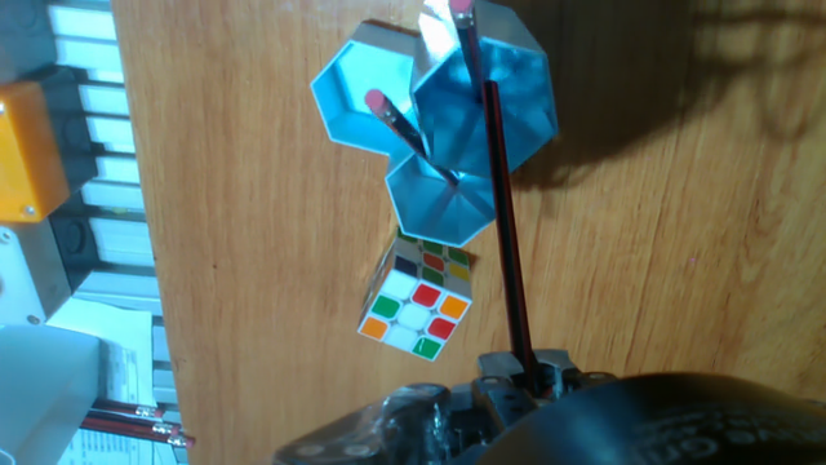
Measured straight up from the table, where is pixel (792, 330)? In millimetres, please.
About 0 mm
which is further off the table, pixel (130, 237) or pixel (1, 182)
Pixel (1, 182)
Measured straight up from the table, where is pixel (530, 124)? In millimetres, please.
About 102 mm
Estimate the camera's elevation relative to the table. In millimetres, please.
About 350 mm
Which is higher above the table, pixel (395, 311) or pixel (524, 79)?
Pixel (524, 79)
